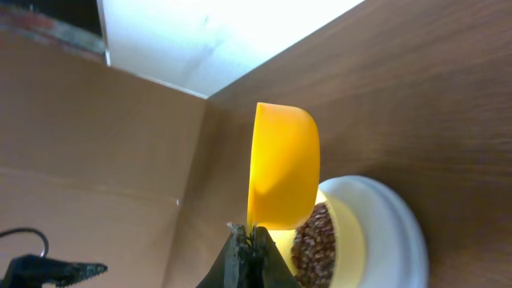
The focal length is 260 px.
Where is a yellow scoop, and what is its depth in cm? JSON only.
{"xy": [285, 154], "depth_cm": 11.3}
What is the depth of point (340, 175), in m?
0.33
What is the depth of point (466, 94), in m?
0.23
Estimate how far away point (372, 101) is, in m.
0.32
